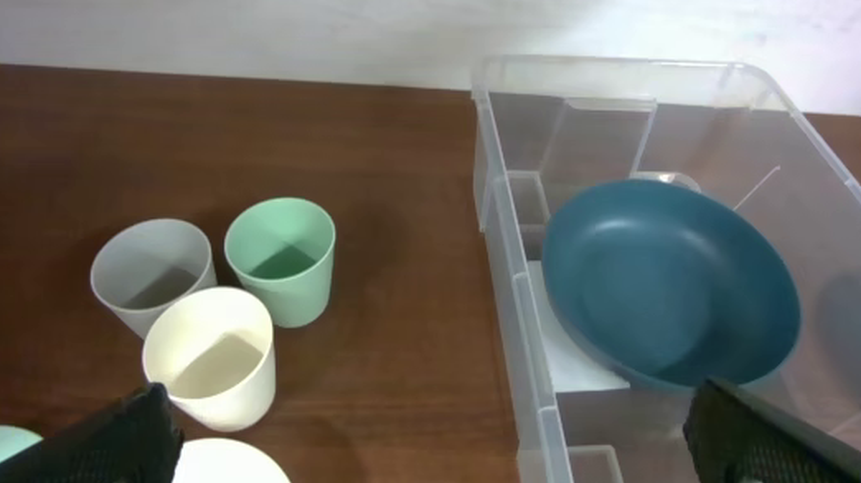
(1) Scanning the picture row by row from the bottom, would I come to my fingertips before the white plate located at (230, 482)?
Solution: No
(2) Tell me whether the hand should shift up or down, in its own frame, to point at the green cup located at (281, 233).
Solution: down
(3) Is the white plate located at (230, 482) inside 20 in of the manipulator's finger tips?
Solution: Yes
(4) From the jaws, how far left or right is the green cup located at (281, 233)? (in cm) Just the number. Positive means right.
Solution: -12.3
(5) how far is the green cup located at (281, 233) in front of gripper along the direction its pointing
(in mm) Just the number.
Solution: 303
